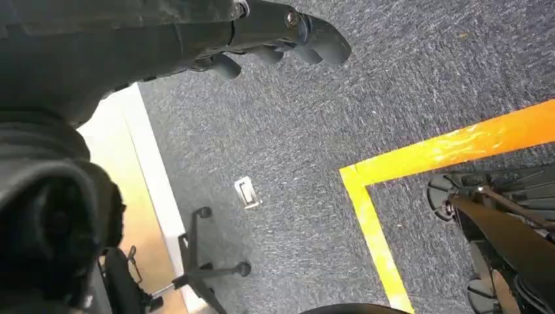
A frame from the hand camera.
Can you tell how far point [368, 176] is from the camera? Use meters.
Close to 0.430 m.
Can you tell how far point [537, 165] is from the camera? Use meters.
Close to 0.302 m.
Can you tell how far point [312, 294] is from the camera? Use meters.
Close to 0.501 m.
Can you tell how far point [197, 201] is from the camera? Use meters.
Close to 0.749 m.
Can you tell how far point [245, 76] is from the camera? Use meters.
Close to 0.611 m.
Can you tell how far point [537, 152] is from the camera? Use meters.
Close to 0.302 m.
